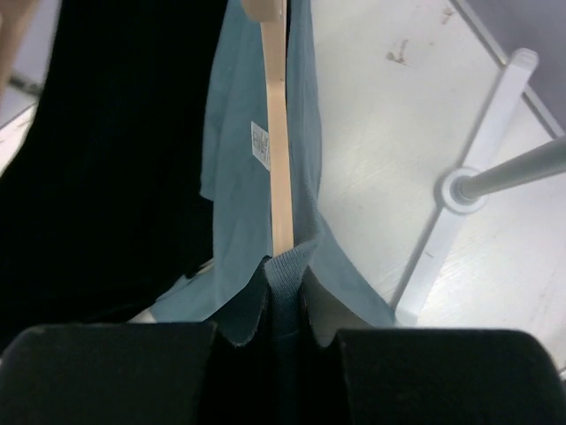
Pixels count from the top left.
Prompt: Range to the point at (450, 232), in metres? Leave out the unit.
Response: 0.429

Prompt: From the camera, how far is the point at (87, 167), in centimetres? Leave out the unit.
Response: 26.1

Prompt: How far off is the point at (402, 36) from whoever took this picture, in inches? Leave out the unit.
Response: 18.3

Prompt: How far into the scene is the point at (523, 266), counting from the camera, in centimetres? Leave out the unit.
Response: 43.3

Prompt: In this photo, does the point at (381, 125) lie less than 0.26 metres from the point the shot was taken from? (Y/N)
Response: N.

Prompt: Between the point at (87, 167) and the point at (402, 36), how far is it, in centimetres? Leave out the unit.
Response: 42.0

